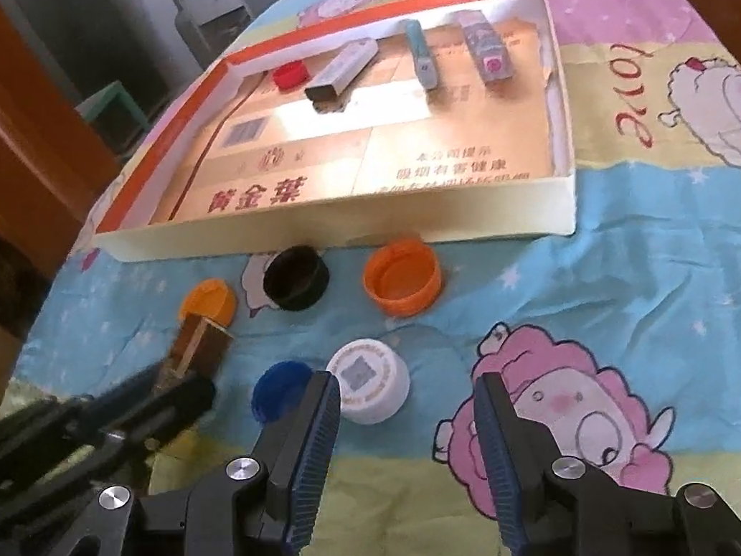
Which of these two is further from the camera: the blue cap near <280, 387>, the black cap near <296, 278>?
The black cap
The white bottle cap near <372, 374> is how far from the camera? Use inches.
6.0 inches
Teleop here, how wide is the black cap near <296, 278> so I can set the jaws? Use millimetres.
30 millimetres
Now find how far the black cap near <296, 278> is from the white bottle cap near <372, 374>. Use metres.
0.070 metres
